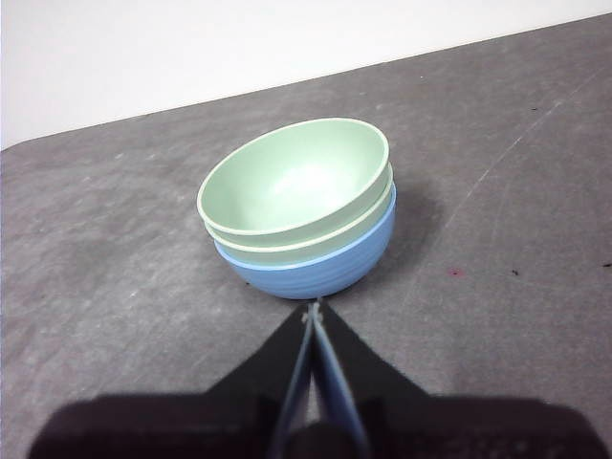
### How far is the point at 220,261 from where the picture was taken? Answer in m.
0.382 metres.

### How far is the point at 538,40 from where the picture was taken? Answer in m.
0.596 metres.

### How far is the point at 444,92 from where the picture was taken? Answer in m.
0.544 metres.

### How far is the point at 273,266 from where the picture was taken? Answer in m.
0.263 metres.

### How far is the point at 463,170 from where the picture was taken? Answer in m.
0.391 metres.

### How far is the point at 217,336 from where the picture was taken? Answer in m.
0.308 metres.

